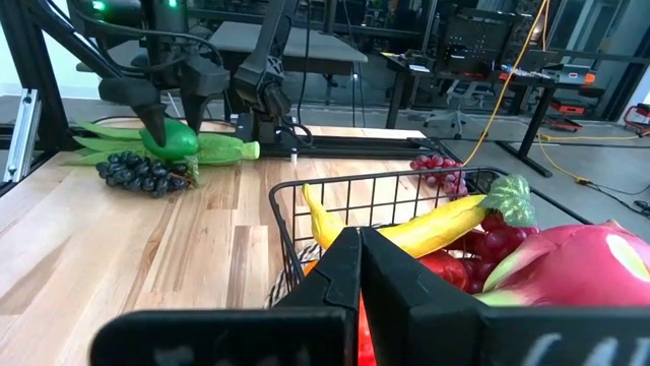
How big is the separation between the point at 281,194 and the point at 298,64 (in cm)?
53.6

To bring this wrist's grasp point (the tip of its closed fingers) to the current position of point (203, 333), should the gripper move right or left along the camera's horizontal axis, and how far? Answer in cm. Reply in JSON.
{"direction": "left", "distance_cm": 2.4}

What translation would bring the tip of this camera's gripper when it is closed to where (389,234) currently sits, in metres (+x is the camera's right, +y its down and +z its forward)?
(0.045, 0.031, 0.203)

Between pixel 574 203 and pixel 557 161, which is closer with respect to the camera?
pixel 574 203

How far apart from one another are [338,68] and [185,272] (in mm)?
752

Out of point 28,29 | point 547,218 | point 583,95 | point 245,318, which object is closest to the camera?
point 245,318

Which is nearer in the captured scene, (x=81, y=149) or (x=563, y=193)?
(x=81, y=149)

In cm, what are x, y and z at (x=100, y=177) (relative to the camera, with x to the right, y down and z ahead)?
(-35.7, -0.8, 50.2)

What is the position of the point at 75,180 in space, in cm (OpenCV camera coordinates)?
(-38.3, -0.3, 48.7)

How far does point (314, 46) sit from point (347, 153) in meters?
0.54

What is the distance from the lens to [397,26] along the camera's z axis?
3407mm

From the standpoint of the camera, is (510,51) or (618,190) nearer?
(510,51)

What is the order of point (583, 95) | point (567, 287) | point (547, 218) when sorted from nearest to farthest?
point (567, 287)
point (547, 218)
point (583, 95)

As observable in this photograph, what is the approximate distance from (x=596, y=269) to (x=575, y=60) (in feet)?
14.48

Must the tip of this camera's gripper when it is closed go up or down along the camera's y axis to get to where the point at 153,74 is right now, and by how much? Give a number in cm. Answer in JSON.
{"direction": "up", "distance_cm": 15.7}

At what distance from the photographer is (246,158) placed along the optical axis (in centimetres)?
56.7

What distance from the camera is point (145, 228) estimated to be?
16.43 inches

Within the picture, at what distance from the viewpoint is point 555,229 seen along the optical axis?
10.17 inches

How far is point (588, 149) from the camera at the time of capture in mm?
3411

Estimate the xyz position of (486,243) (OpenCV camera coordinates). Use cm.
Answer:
(15.5, 6.1, 32.5)

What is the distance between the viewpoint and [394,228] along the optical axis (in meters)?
0.32

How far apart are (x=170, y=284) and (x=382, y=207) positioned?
31.4 centimetres

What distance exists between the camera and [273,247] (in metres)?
0.42

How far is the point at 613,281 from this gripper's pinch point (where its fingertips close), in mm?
207

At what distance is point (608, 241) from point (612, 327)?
10.23 inches

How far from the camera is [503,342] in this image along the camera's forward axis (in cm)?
3.5

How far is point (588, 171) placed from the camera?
2907 mm
